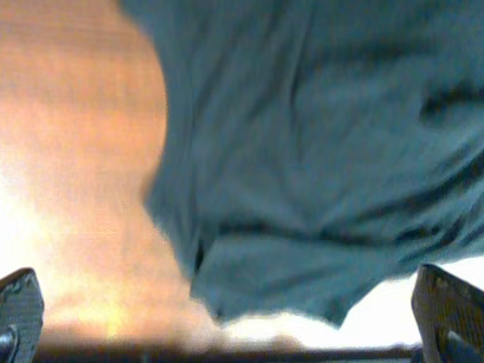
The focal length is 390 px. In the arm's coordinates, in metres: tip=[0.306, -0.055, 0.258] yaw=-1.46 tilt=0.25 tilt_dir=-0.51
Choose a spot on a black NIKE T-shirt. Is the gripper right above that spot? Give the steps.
Black NIKE T-shirt: pixel (386, 63)
Going straight down, the gripper lands at: (186, 114)
Gap right in the picture ≈ 0.191 m
Gap up in the picture ≈ 0.048 m
Picture right, in the arm's axes = (cos(yaw), sin(yaw)) = (cos(-1.46), sin(-1.46)) = (0.111, -0.994)
Picture up, in the arm's axes = (-sin(yaw), cos(yaw)) = (0.994, 0.111)
Move = gap right · picture right + gap up · picture up = 0.191 · (0.111, -0.994) + 0.048 · (0.994, 0.111) = (0.069, -0.185) m
Goal = tip + move = (0.306, -0.055) + (0.069, -0.185) = (0.375, -0.240) m
Length of the move = √(0.069² + (-0.185)²) = 0.197 m
Lined up (within 0.02 m)? 0.197 ≥ 0.02, so no
